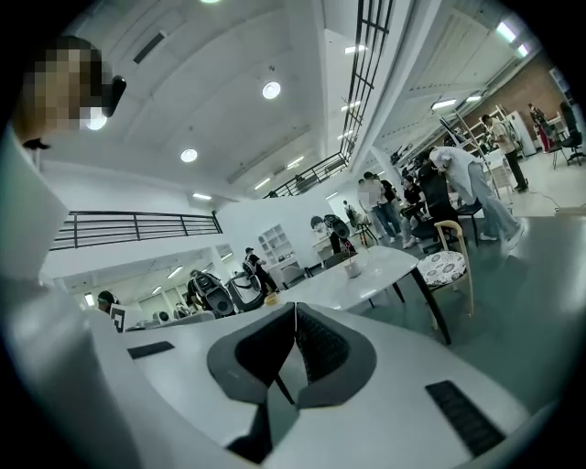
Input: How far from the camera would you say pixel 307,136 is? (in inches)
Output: It's 267.7in away.
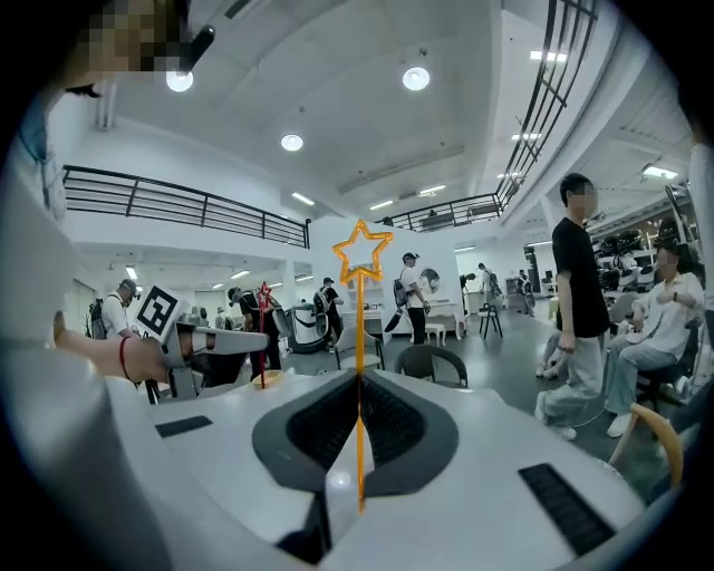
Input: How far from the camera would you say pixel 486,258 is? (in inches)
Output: It's 189.7in away.
